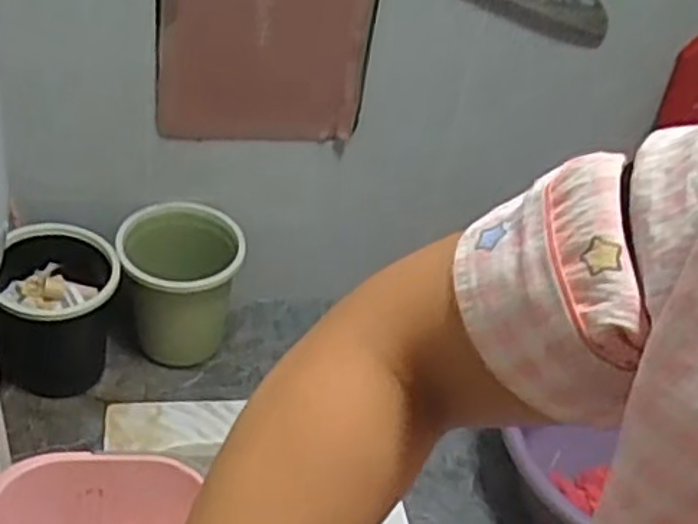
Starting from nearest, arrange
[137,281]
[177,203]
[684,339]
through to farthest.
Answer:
1. [684,339]
2. [137,281]
3. [177,203]

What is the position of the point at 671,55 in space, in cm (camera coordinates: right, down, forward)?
(56.9, -36.8, 163.9)

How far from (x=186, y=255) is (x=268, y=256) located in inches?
7.36

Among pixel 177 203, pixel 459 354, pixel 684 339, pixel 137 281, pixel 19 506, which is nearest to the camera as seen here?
pixel 684 339

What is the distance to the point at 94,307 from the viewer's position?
1.516m

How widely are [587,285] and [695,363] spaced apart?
3.7 centimetres

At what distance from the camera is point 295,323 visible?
6.125 feet

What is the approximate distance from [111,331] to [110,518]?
1.349 feet

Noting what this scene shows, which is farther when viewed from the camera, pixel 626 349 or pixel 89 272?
pixel 89 272

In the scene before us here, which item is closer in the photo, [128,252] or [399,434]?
[399,434]

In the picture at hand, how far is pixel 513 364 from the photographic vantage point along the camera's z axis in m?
0.277

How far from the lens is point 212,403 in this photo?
1.681 meters

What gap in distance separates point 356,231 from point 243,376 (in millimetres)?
376

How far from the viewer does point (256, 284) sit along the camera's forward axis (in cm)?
178.1

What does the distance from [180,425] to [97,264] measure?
36.6cm

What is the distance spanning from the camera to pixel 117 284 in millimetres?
1536

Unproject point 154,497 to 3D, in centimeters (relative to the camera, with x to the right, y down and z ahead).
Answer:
(-32.1, 38.9, 134.6)

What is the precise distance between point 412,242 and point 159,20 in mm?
693

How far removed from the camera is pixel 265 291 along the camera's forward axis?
180.4cm

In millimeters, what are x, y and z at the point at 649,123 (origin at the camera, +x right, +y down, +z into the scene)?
(574, -266, 1757)

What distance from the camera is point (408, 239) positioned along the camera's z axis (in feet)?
5.956

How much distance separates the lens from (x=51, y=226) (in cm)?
164.9

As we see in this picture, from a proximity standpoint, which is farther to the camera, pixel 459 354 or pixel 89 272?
pixel 89 272
